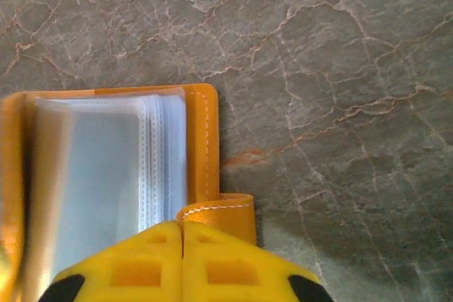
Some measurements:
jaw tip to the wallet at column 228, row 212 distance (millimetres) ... 19
